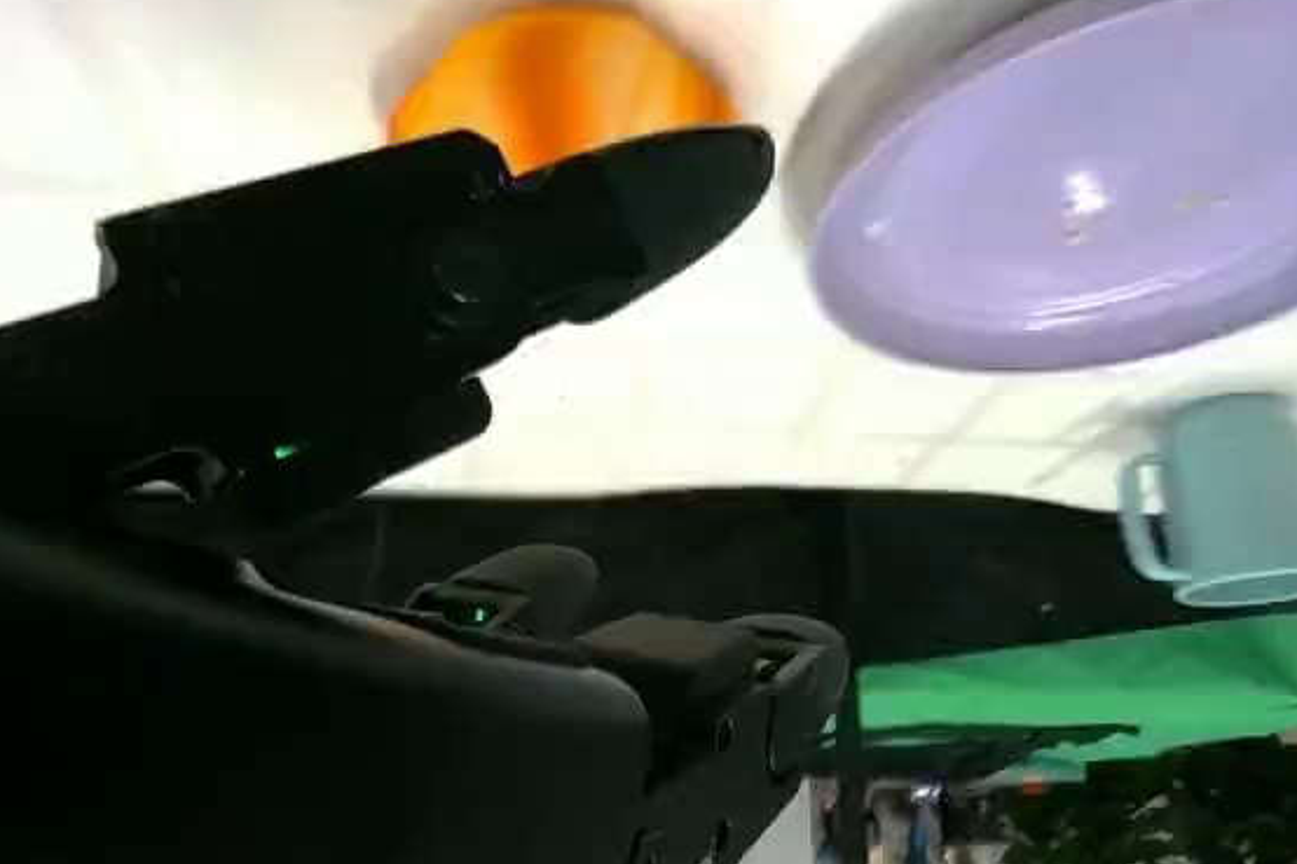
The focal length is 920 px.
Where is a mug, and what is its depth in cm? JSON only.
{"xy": [1246, 516], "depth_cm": 44.4}
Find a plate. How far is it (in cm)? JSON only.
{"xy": [1174, 155], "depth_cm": 29.2}
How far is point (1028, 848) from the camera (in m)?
4.330
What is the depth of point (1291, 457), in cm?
45.0
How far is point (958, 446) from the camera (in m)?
0.525
